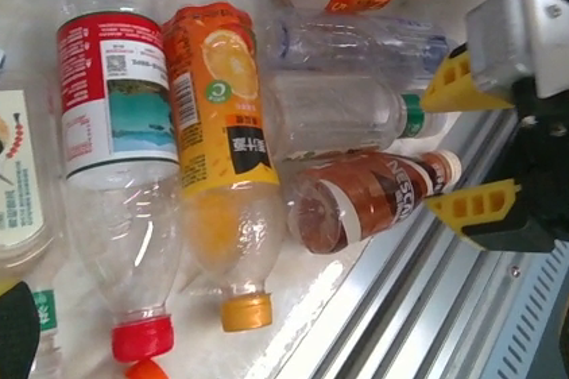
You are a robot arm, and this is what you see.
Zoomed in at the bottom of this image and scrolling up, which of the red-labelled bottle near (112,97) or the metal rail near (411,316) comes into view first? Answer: the metal rail
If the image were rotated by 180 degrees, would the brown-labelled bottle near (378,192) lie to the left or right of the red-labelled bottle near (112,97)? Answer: left
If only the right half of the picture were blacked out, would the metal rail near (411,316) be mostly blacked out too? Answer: yes
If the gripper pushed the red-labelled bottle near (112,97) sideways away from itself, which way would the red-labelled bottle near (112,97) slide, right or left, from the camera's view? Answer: left
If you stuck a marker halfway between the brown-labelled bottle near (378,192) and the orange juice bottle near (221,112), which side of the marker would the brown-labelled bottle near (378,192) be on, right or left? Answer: right
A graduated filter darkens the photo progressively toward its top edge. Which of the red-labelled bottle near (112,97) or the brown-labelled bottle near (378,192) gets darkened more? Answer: the red-labelled bottle
